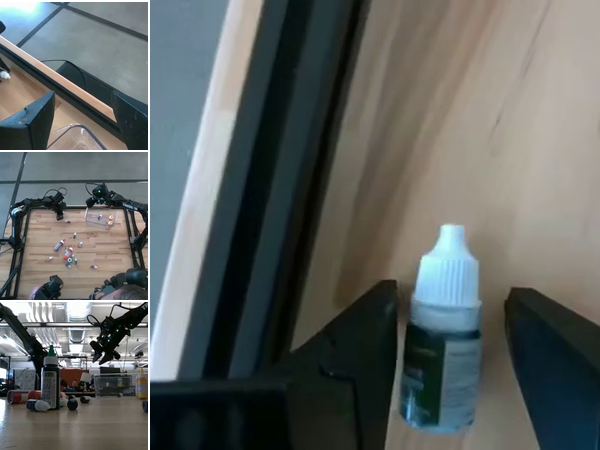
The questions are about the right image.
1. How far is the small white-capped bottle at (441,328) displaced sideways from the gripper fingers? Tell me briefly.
Something like 0.5 centimeters left.
